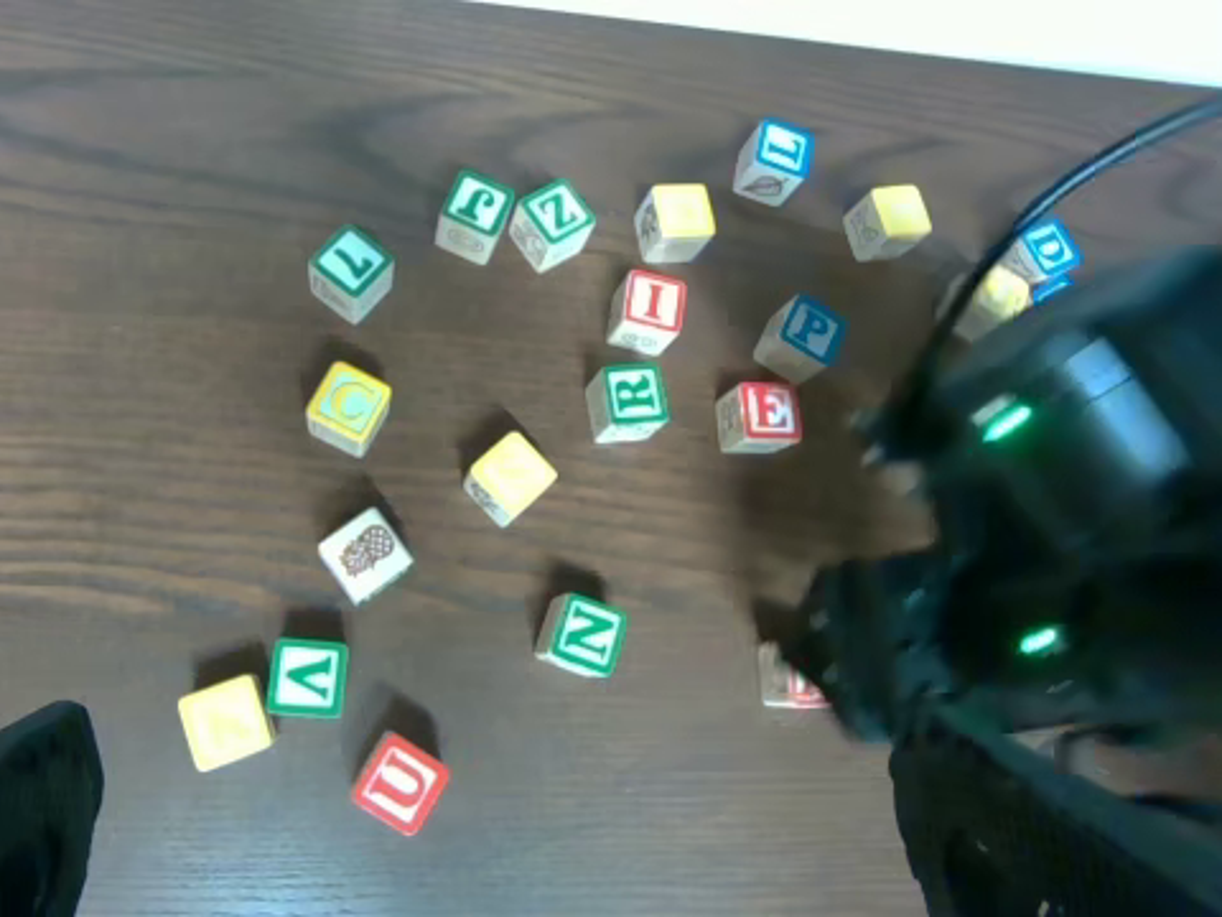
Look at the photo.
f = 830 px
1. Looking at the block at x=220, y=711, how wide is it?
roughly 3.0 cm
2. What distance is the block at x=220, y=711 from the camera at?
roughly 33.3 cm
